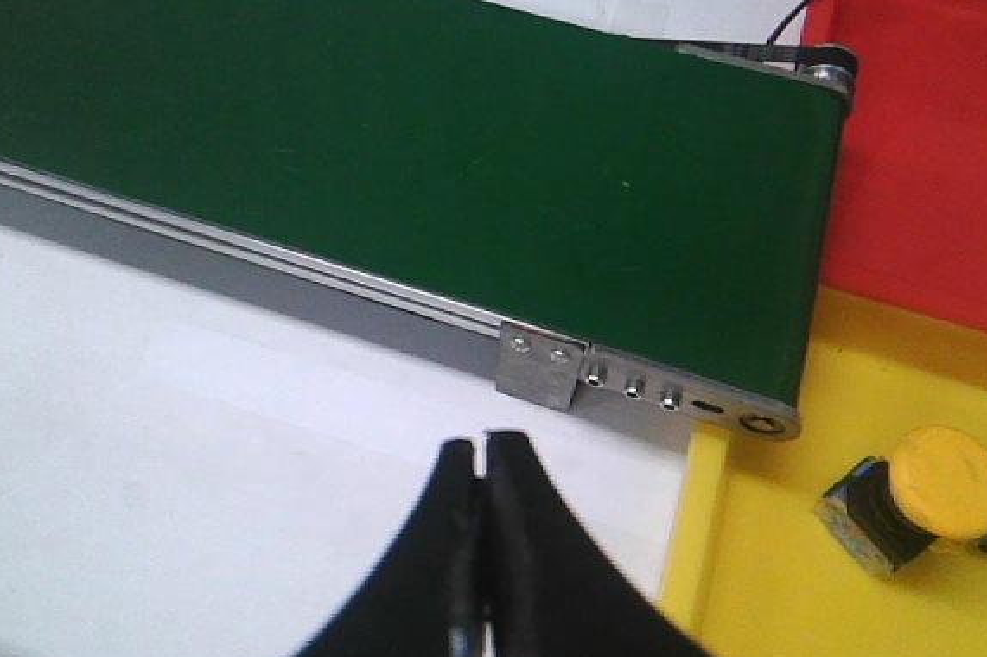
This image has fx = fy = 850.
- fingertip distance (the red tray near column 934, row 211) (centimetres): 38.7
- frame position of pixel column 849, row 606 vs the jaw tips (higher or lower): lower
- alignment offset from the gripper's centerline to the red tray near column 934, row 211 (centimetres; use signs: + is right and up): (22.2, -5.1)
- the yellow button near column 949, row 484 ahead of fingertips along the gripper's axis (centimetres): 14.7
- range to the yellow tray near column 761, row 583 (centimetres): 34.3
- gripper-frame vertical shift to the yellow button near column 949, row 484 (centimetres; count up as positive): -9.7
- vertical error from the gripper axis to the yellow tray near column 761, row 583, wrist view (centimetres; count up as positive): -16.7
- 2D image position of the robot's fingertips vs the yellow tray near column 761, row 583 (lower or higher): higher
